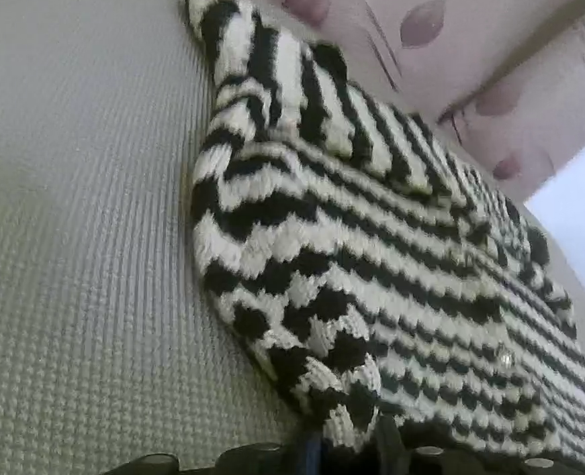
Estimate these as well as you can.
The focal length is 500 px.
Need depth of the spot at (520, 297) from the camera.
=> 0.418 m
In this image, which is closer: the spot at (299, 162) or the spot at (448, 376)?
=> the spot at (448, 376)
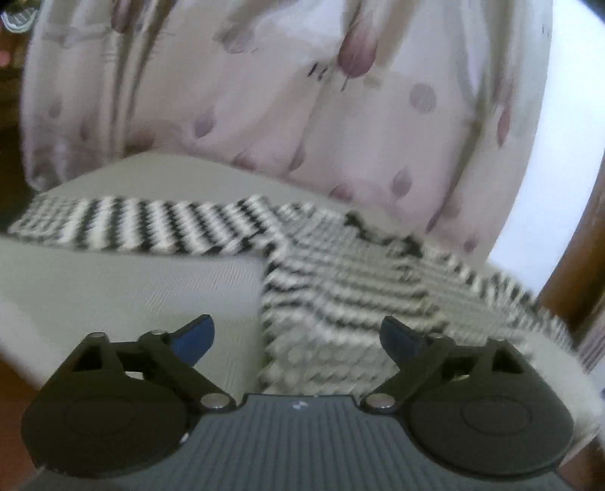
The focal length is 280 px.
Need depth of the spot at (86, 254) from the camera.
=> 0.252 m
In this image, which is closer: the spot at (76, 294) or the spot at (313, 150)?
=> the spot at (76, 294)
